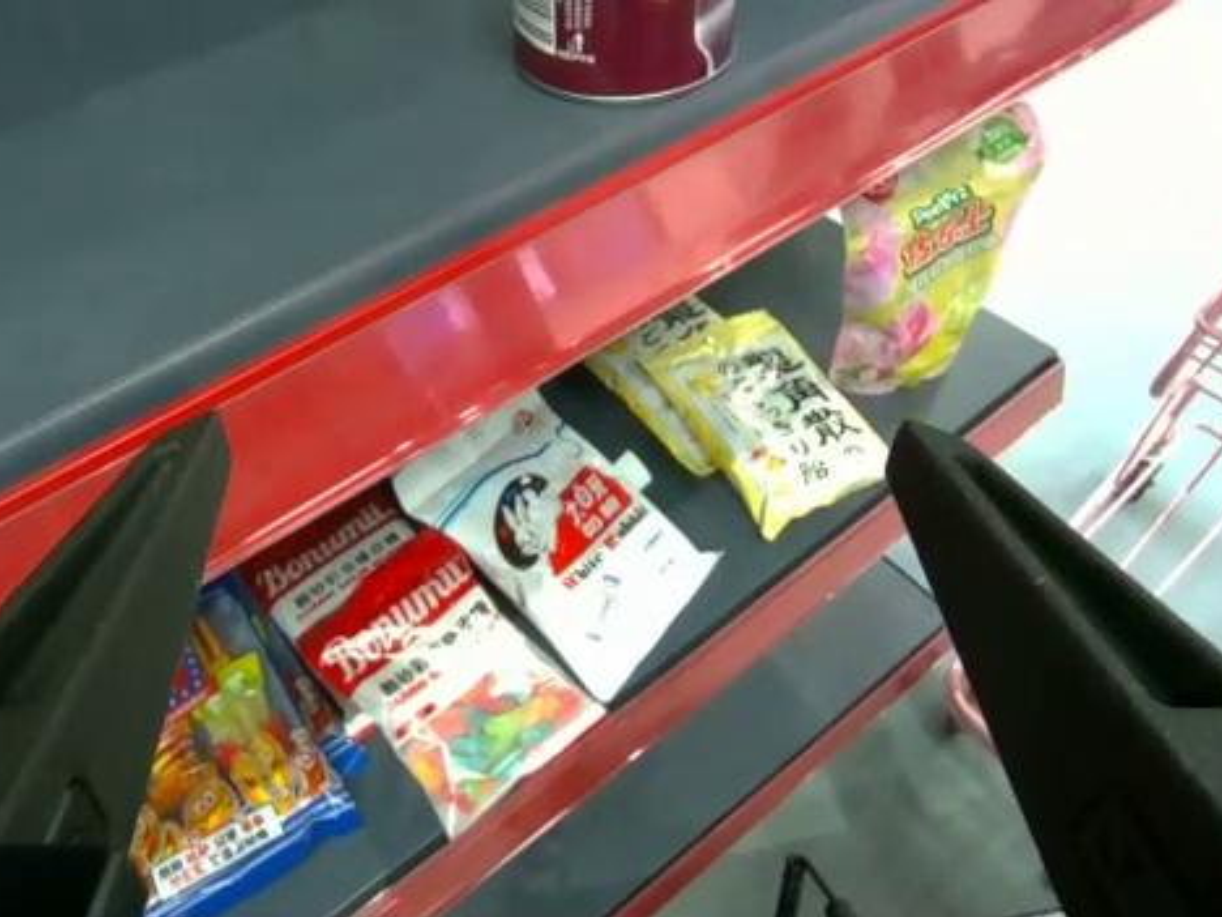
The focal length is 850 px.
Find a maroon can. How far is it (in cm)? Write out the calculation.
Position in the image: (609, 50)
Endpoints: (515, 50), (732, 50)
Size in pixels = 732 − 515 = 217 px
Actual size ≈ 6.1 cm
Distance from the camera = focal length × actual size ÷ size in pixels = 850 × 6.1 ÷ 217 = 23.9 cm
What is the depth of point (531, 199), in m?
0.214
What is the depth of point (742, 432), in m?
0.662
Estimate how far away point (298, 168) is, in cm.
23.2
